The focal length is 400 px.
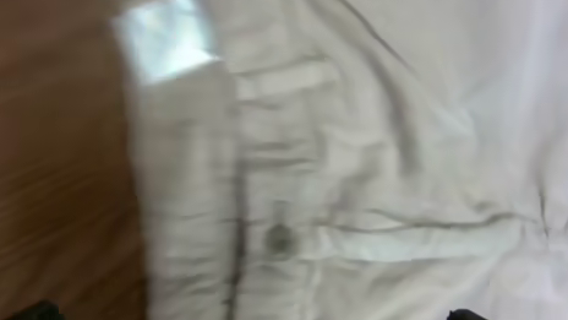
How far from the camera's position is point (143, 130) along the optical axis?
21.2cm

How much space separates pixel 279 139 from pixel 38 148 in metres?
0.130

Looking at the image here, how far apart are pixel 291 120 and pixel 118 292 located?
5.51 inches

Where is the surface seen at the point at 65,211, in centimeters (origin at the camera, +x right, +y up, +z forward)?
(-11.9, -2.8, 20.7)

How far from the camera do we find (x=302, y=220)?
237mm

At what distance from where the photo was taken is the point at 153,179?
216 mm

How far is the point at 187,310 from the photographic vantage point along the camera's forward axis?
0.748 feet

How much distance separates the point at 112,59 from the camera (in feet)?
0.670

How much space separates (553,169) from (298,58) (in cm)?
18.7

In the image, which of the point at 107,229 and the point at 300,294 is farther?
the point at 300,294

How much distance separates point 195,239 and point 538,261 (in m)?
0.233

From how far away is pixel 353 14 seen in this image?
0.755ft

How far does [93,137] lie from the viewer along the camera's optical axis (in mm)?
206

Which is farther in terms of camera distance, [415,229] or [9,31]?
[415,229]

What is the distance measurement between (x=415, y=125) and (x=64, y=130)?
0.655ft

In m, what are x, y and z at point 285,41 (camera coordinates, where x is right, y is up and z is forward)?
(0.001, 0.065, 0.223)

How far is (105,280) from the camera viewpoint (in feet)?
0.708

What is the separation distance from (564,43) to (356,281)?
7.75 inches

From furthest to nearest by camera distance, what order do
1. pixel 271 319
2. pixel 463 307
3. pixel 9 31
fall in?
1. pixel 463 307
2. pixel 271 319
3. pixel 9 31

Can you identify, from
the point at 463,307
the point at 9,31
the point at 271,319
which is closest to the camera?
the point at 9,31

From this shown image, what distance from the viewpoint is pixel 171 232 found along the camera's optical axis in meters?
0.221

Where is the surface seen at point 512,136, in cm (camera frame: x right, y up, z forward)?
(14.4, 1.4, 26.2)

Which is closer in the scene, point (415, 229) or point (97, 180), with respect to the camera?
point (97, 180)
